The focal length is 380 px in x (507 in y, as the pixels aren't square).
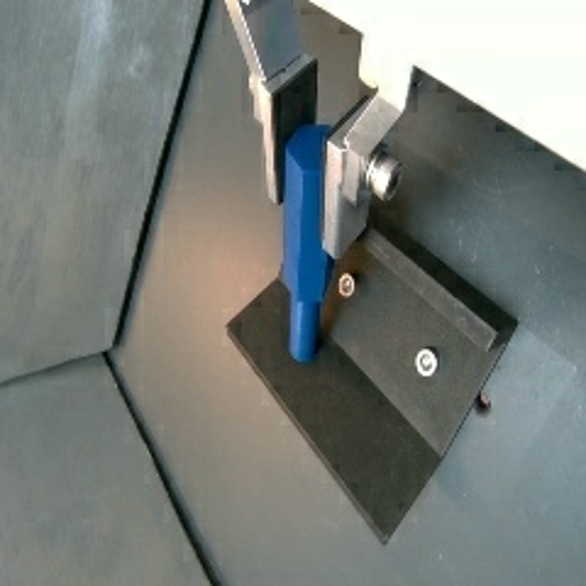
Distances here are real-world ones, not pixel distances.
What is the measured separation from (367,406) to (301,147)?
10.4cm

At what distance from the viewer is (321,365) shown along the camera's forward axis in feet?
0.673

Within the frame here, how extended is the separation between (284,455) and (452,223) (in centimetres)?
14.6

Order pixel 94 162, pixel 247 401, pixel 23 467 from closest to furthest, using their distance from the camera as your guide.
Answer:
pixel 247 401
pixel 94 162
pixel 23 467

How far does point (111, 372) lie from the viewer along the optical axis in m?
0.376

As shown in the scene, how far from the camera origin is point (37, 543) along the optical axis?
30.5 cm

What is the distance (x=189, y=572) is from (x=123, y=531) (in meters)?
0.062

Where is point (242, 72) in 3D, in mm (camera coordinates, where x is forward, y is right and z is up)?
(266, -35, 117)

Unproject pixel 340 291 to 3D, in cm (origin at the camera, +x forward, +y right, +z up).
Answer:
(20.3, 2.5, 0.0)

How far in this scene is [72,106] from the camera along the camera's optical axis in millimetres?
302

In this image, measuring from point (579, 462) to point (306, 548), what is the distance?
0.150 m

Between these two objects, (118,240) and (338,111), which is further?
(118,240)

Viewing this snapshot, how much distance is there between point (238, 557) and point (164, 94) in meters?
0.269

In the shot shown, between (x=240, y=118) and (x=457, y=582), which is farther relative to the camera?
(x=240, y=118)

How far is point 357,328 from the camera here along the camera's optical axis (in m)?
0.204

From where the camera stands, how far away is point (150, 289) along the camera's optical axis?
339 mm

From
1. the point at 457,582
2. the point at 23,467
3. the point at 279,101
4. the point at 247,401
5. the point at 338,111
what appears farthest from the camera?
the point at 23,467

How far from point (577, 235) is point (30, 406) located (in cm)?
43.6

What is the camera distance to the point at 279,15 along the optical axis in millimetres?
121

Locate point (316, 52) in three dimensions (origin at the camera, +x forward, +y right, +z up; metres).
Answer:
(0.229, 0.014, 0.109)

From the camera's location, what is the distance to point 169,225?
12.63 inches

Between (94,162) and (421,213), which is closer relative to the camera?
(421,213)

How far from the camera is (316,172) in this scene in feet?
0.439
